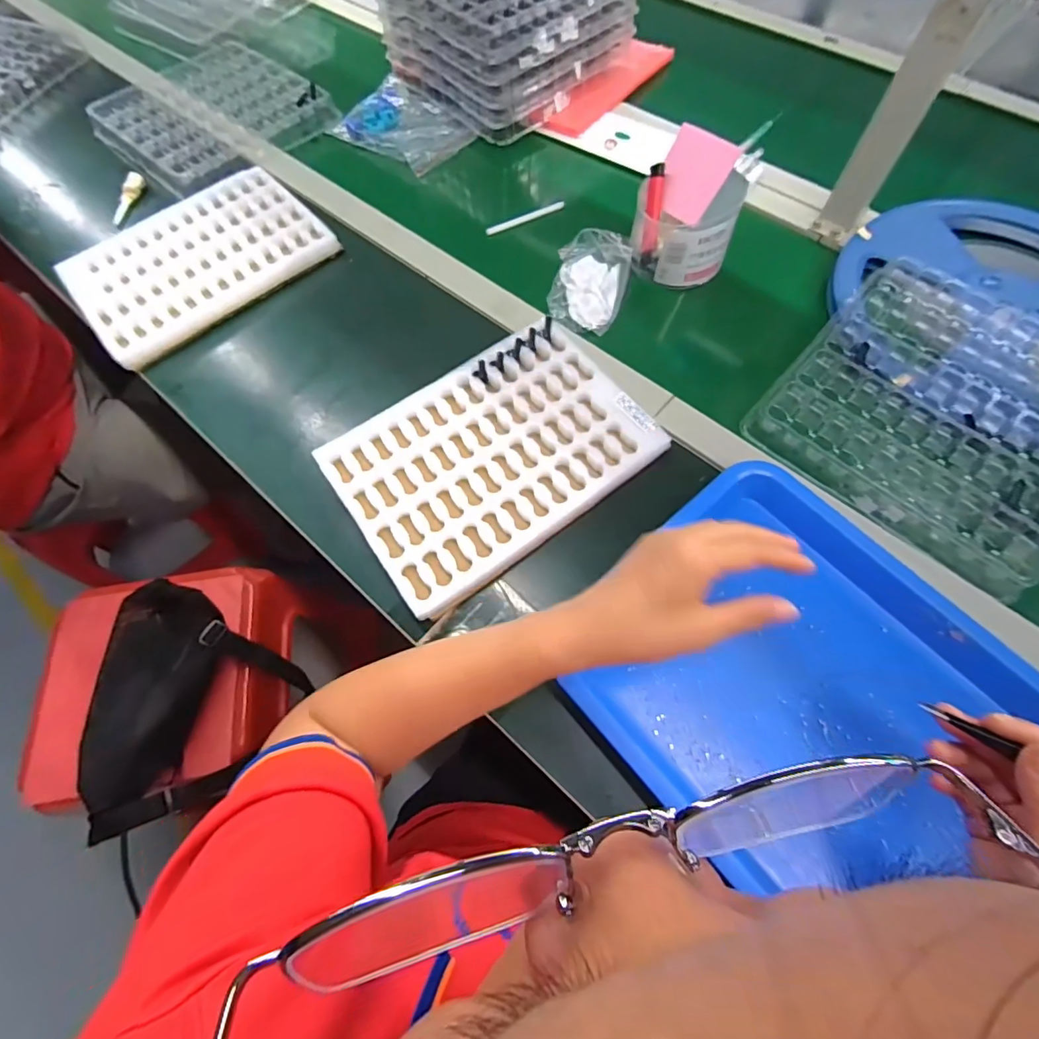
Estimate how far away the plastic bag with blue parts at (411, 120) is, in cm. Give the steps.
Opposite edges: (328, 132), (476, 136)
Physical size ≈ 21.0 cm
Apparent size = √((476 - 328)² + (136 - 132)²) = 148 px
Focal length ≈ 500 px
Depth = focal length × physical size / apparent size = 500 × 21.0 / 148 = 70.9 cm
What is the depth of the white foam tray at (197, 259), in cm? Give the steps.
Opposite edges: (88, 326), (300, 200)
Physical size ≈ 29.7 cm
Apparent size = √((300 - 88)² + (326 - 200)²) = 247 px
Depth = focal length × physical size / apparent size = 500 × 29.7 / 247 = 60.1 cm
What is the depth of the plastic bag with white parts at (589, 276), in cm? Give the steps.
Opposite edges: (604, 230), (576, 333)
Physical size ≈ 11.7 cm
Apparent size = √((604 - 576)² + (333 - 230)²) = 107 px
Depth = focal length × physical size / apparent size = 500 × 11.7 / 107 = 54.7 cm
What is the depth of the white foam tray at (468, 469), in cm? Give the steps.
Opposite edges: (373, 555), (626, 392)
Physical size ≈ 28.4 cm
Apparent size = √((626 - 373)² + (555 - 392)²) = 301 px
Depth = focal length × physical size / apparent size = 500 × 28.4 / 301 = 47.2 cm
